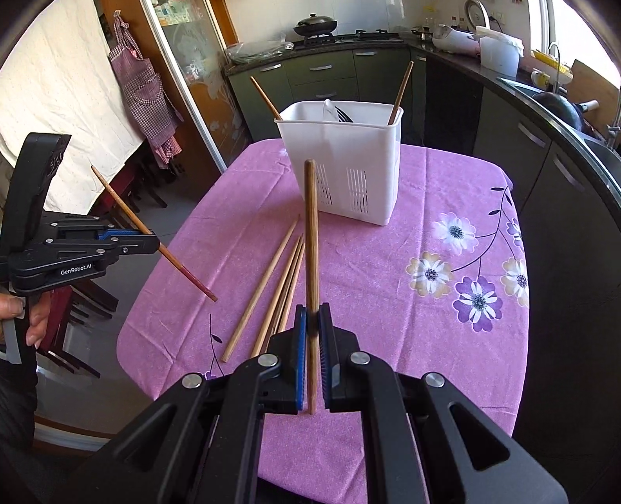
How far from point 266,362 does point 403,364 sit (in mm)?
204

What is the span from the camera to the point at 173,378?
10.16 inches

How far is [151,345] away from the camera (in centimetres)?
29.3

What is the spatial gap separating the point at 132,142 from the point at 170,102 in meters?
0.30

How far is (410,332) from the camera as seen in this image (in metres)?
0.24

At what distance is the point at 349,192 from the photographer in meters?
0.31

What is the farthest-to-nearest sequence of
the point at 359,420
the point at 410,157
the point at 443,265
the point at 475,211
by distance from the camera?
the point at 410,157
the point at 475,211
the point at 443,265
the point at 359,420

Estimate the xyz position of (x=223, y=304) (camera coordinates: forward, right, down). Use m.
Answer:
(0.312, -0.119, 0.072)

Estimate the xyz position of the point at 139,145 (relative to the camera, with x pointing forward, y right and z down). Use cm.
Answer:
(99.4, -94.7, -59.7)

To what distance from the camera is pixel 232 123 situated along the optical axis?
4.828 feet

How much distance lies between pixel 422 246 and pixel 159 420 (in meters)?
0.33

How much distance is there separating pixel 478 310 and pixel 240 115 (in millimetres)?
1902

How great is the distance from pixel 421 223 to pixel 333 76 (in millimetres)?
1545

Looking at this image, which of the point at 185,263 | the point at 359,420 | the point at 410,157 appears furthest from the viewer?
the point at 410,157

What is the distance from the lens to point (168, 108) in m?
0.98

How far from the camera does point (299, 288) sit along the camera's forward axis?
0.30 metres

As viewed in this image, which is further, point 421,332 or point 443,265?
point 443,265

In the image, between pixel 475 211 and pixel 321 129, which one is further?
pixel 475 211

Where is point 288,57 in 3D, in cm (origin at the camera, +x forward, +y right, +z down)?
(121.6, -14.4, -129.9)

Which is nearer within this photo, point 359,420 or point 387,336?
point 359,420

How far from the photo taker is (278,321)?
28.0 cm

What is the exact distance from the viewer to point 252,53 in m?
1.24

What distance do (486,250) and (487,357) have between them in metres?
0.15
